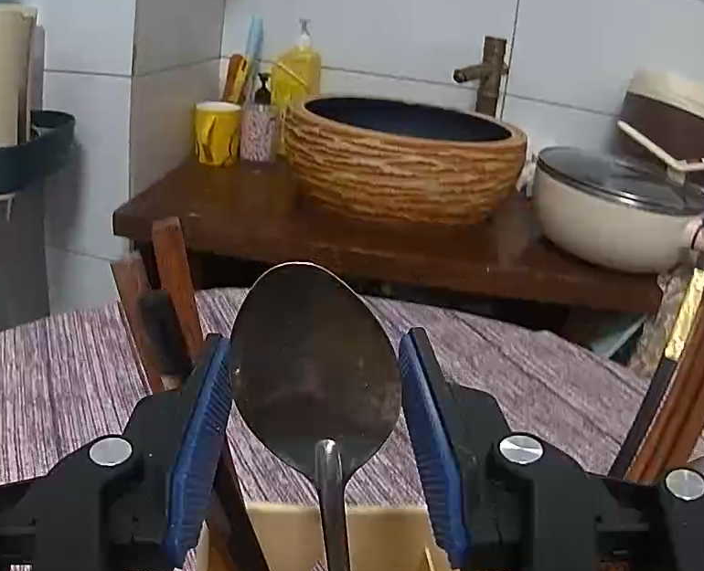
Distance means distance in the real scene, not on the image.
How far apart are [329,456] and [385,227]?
26.52 inches

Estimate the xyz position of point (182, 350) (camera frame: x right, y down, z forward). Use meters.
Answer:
(-0.040, 0.016, 0.128)

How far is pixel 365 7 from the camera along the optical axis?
3.263 ft

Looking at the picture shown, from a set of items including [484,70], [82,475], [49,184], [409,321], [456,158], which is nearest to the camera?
[82,475]

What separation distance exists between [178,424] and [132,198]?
77.8 centimetres

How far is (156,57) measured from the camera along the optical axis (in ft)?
2.509

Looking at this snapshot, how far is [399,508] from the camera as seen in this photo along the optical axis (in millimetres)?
164

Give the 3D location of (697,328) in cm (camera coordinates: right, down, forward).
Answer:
(11.4, 1.8, 16.1)

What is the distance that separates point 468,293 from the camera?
732 mm

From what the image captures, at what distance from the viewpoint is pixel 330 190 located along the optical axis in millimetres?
762

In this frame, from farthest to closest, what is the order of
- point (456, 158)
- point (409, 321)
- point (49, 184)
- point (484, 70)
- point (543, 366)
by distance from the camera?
point (484, 70) → point (49, 184) → point (456, 158) → point (409, 321) → point (543, 366)

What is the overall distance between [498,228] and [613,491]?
2.640ft

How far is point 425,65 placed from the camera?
103.5 cm

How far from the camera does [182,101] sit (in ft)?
2.966

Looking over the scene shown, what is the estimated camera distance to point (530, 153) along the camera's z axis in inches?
42.81

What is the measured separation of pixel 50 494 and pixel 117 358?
15.77 inches

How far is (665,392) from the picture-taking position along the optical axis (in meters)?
0.166

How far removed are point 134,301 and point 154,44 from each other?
0.762 metres

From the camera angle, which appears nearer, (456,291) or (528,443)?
(528,443)

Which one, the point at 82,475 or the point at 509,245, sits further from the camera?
the point at 509,245

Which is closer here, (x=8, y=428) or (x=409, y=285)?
(x=8, y=428)

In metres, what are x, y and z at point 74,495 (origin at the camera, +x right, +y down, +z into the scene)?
(-0.038, 0.031, 0.069)

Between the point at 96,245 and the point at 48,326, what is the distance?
417 mm
